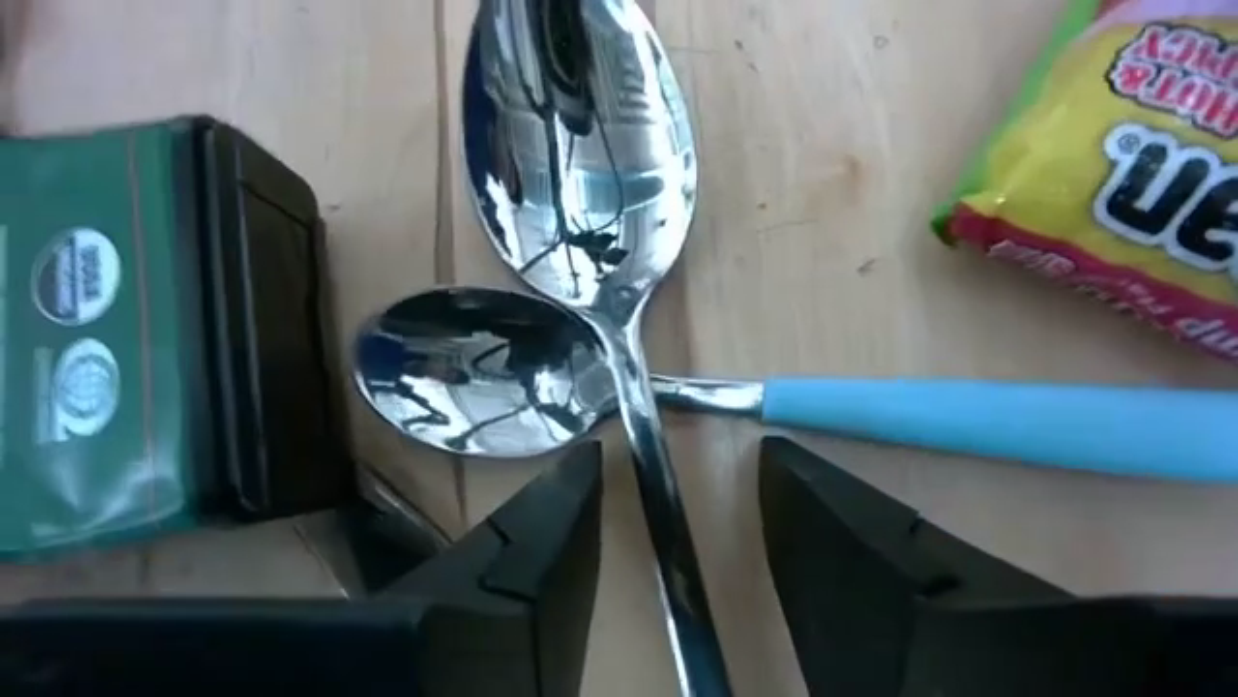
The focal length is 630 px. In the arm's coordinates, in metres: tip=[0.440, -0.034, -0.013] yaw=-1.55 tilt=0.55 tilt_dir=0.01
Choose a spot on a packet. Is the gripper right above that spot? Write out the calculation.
Packet: at (1097, 190)
Going straight down, the gripper lands at: (682, 464)
Gap right in the picture ≈ 0.061 m
Gap up in the picture ≈ 0.039 m
Picture right, in the arm's axes = (cos(yaw), sin(yaw)) = (cos(-1.55), sin(-1.55)) = (0.021, -1.000)
Picture up, in the arm's axes = (-sin(yaw), cos(yaw)) = (1.000, 0.021)
Move = gap right × picture right + gap up × picture up = 0.061 × (0.021, -1.000) + 0.039 × (1.000, 0.021) = (0.040, -0.060) m
Target = tip + move = (0.440, -0.034) + (0.040, -0.060) = (0.480, -0.094) m
Length of the move = √(0.040² + (-0.060)²) = 0.072 m
Lined up (within 0.02 m)? 0.072 ≥ 0.02, so no
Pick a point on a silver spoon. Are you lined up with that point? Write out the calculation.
Silver spoon: at (577, 128)
Going straight down, the gripper lands at: (682, 464)
Gap right in the picture ≈ -0.018 m
Gap up in the picture ≈ 0.055 m
Picture right, in the arm's axes = (cos(yaw), sin(yaw)) = (cos(-1.55), sin(-1.55)) = (0.021, -1.000)
Picture up, in the arm's axes = (-sin(yaw), cos(yaw)) = (1.000, 0.021)
Move = gap right × picture right + gap up × picture up = -0.018 × (0.021, -1.000) + 0.055 × (1.000, 0.021) = (0.055, 0.019) m
Target = tip + move = (0.440, -0.034) + (0.055, 0.019) = (0.495, -0.015) m
Length of the move = √(0.055² + 0.019²) = 0.058 m
Lined up (within 0.02 m)? 0.058 ≥ 0.02, so no
